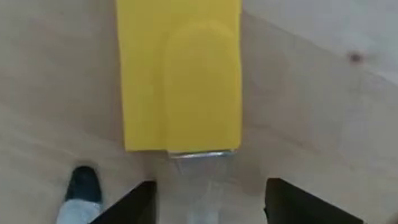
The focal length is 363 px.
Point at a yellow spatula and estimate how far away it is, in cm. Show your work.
Pixel: (180, 36)
Opposite edges: (118, 38), (239, 38)
Apparent span = 239 - 118 = 121 px
True span: about 3.0 cm
Distance from the camera = focal length * true span / apparent span = 363 * 3.0 / 121 = 9.0 cm
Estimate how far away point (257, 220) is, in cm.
11.7
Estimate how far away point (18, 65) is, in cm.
9.3
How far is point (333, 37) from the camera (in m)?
0.100
